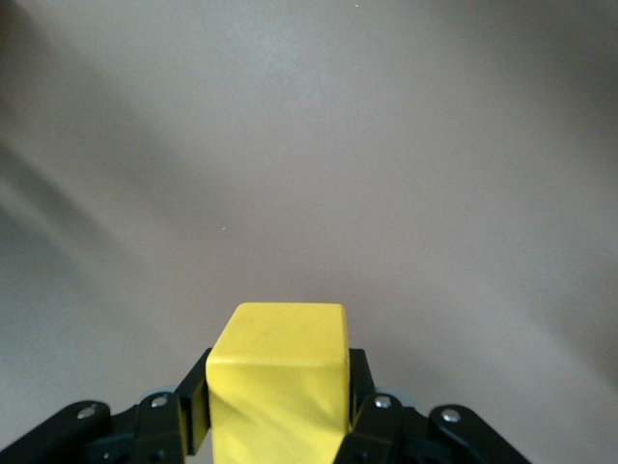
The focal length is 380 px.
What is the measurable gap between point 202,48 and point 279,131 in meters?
0.12

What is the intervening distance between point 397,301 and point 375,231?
0.07 metres

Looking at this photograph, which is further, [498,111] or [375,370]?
[375,370]

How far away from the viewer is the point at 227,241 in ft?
1.30

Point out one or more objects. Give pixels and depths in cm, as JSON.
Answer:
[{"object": "block", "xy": [280, 382], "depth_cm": 12.6}]

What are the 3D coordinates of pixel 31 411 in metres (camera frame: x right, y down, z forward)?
(-0.344, 0.218, 0.455)

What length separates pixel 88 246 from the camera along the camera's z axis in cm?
41.8

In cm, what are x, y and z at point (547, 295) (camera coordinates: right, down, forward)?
(23.1, 6.0, 36.2)

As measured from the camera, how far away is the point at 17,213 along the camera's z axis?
423mm

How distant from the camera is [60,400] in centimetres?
44.8

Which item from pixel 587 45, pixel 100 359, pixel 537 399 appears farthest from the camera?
pixel 100 359

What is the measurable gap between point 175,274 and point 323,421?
322mm

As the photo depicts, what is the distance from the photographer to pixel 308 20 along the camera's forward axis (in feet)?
1.18

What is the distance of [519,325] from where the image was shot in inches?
14.54

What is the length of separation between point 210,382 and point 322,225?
263 mm

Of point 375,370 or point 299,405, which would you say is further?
point 375,370

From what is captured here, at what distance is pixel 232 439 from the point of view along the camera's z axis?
13.2 centimetres

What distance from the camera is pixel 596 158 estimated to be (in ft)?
1.12
